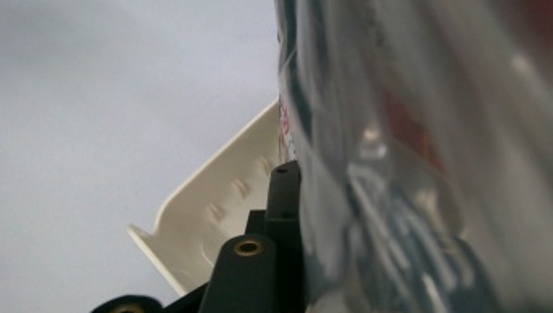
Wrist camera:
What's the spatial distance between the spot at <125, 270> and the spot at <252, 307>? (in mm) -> ~231 mm
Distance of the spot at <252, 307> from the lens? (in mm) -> ~56 mm
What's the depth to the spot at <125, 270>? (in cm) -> ~25.5 cm
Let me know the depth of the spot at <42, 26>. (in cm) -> ~40.8 cm
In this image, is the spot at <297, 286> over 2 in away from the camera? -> yes
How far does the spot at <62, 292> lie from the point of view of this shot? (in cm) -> ~25.4 cm
